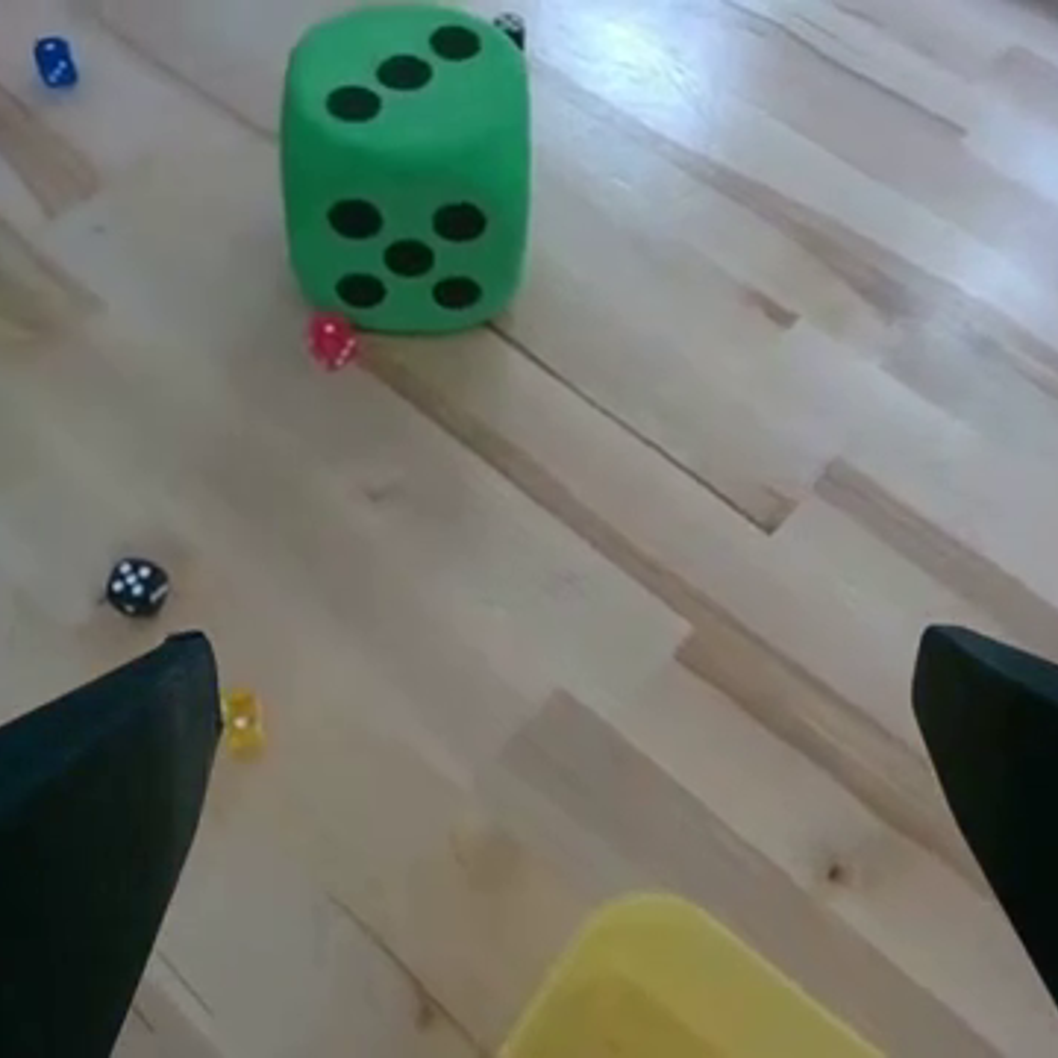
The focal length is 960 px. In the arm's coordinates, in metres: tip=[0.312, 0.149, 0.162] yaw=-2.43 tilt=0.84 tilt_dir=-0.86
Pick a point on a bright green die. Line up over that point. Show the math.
Bright green die: pixel (407, 74)
Where the gripper would land: (542, 881)
Error right in the image ≈ -0.041 m
Error up in the image ≈ 0.222 m
Image right, in the arm's axes = (cos(yaw), sin(yaw)) = (cos(-2.43), sin(-2.43)) = (-0.757, -0.653)
Image up, in the arm's axes = (-sin(yaw), cos(yaw)) = (0.653, -0.757)
Move = error right × image right + error up × image up = -0.041 × (-0.757, -0.653) + 0.222 × (0.653, -0.757) = (0.176, -0.141) m
Target = tip + move = (0.312, 0.149) + (0.176, -0.141) = (0.488, 0.008) m
Distance to move = √(0.176² + (-0.141)²) = 0.226 m
Lined up before the move (within 0.02 m)? 0.226 ≥ 0.02, so no
